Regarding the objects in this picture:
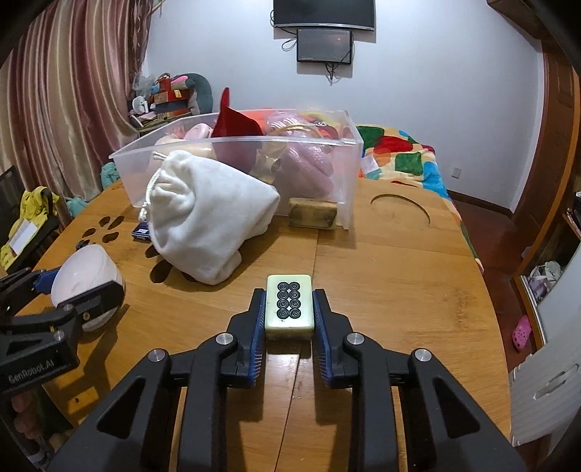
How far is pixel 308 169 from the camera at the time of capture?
6.37 inches

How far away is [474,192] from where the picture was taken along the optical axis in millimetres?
1522

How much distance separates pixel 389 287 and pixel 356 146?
0.330 ft

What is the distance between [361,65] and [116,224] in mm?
1761

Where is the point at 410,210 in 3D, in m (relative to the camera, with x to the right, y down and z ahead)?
(0.135, -0.033, 0.216)

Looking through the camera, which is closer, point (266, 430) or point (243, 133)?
point (266, 430)

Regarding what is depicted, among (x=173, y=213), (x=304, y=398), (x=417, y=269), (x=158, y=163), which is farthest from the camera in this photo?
(x=158, y=163)

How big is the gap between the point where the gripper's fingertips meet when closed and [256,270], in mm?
39

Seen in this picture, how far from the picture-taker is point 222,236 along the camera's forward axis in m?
0.136

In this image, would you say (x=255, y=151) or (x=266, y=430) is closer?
(x=266, y=430)

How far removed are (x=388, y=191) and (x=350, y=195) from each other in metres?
0.104

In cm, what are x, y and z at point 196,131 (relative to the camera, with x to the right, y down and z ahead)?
(-12.4, -15.2, 26.6)

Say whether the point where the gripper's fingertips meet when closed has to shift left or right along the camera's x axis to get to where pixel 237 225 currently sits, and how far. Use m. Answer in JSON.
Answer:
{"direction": "left", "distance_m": 0.033}

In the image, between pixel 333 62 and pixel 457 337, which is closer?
pixel 457 337

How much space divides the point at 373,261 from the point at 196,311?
0.428ft

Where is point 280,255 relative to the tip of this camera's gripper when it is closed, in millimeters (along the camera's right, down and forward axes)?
(-5, -26, 38)

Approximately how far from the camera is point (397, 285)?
0.143 metres

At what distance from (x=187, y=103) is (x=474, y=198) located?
107.03 inches

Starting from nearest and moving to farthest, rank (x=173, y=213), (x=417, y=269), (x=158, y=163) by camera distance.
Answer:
(x=173, y=213) < (x=417, y=269) < (x=158, y=163)

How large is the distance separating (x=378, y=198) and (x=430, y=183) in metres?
0.484

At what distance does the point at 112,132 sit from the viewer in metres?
1.264

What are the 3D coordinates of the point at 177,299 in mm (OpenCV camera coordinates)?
(-74, 40, 136)

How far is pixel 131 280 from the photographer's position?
0.483 feet

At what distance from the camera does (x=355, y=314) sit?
0.129 m

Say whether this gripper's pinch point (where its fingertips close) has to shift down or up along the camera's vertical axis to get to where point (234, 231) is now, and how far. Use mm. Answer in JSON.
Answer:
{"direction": "up", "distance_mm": 43}

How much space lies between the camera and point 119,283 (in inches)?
4.84

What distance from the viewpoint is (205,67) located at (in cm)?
139.1
